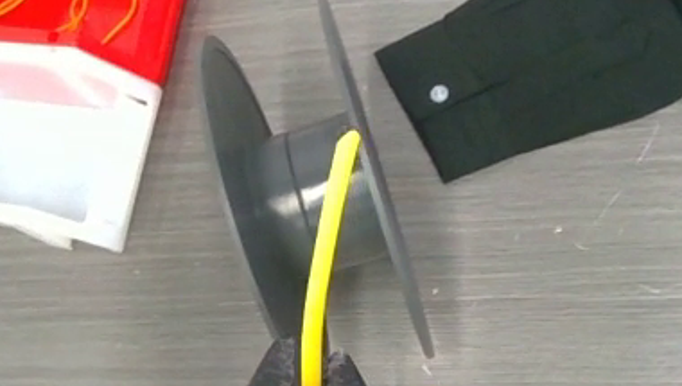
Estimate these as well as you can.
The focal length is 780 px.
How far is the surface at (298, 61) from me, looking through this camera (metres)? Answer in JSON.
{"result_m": 0.574}
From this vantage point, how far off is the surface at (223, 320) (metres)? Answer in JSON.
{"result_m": 0.523}
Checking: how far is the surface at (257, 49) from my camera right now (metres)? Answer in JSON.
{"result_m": 0.583}
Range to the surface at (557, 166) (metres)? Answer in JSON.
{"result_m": 0.515}
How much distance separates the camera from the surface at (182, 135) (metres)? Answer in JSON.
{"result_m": 0.573}
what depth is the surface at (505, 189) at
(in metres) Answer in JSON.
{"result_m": 0.516}
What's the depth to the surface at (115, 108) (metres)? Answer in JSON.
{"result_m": 0.583}
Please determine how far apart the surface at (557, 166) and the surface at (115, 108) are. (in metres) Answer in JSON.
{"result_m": 0.320}
